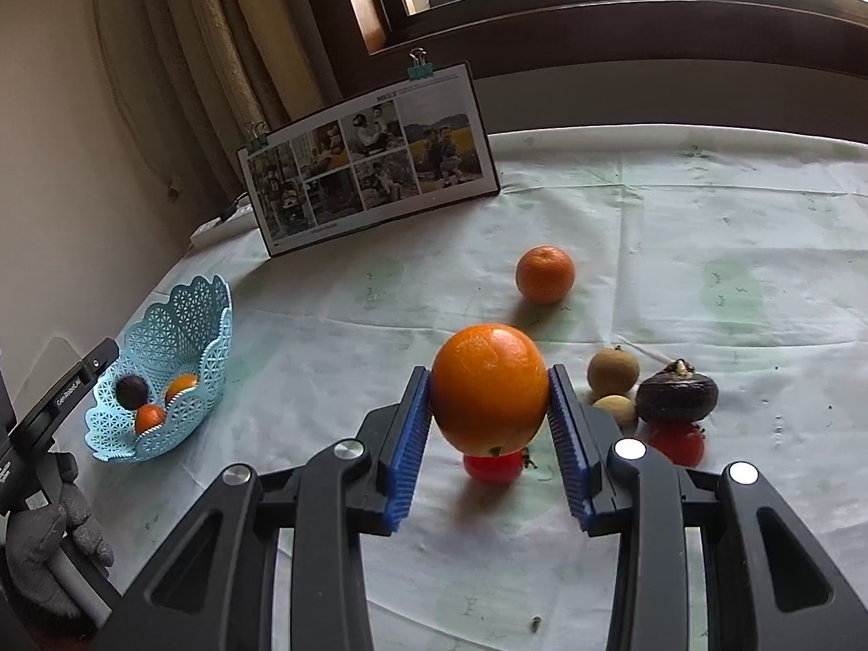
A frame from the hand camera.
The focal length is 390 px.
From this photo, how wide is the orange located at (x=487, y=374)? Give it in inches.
1.3 inches
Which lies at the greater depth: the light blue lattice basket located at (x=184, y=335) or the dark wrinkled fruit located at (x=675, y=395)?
the light blue lattice basket
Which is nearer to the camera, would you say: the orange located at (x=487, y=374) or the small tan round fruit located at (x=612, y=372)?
the orange
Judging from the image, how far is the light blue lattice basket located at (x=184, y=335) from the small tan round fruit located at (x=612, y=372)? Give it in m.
0.411 metres
